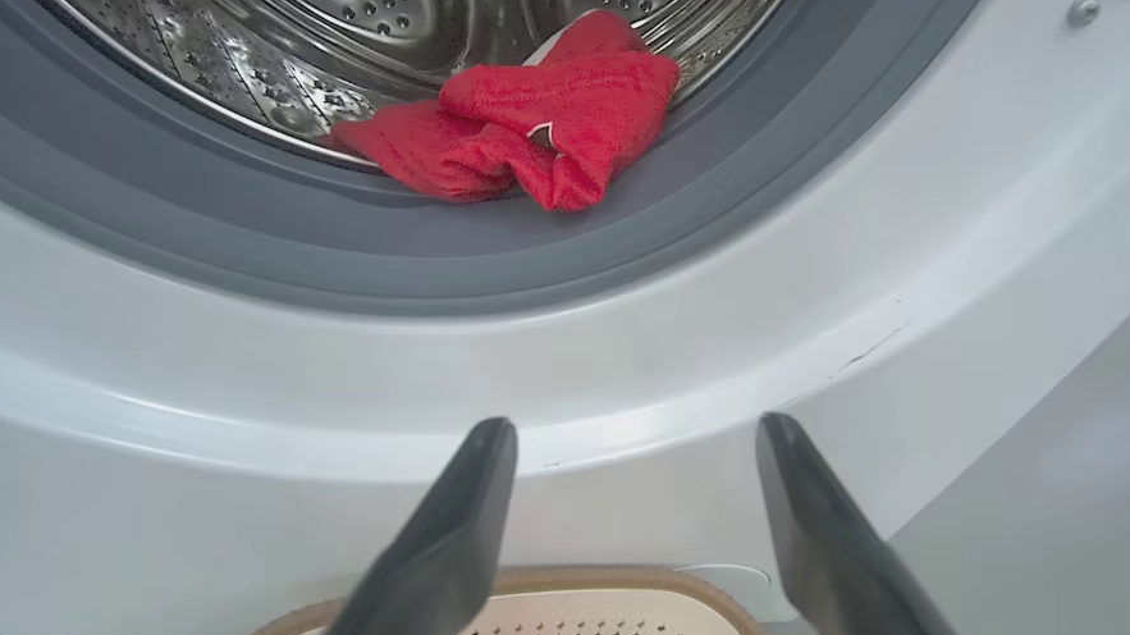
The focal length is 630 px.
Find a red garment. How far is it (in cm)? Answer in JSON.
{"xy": [550, 123], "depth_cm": 21.2}
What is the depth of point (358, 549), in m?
0.297
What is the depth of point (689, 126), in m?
0.205
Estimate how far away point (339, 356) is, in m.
0.228
